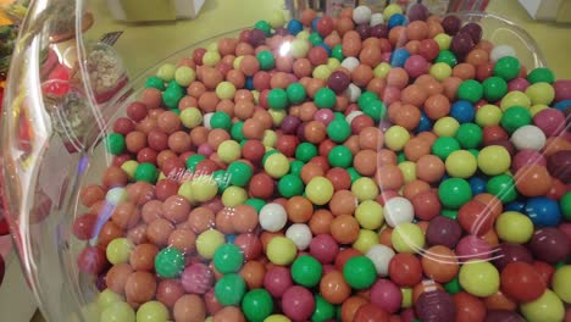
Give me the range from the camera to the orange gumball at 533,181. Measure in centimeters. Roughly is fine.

about 31 centimeters

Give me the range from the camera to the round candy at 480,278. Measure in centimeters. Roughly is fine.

about 28 centimeters

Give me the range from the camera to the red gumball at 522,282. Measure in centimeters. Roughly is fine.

about 28 centimeters

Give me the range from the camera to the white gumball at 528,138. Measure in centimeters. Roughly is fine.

about 34 centimeters

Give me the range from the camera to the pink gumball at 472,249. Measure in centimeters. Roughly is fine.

about 30 centimeters

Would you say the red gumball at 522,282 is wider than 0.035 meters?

no

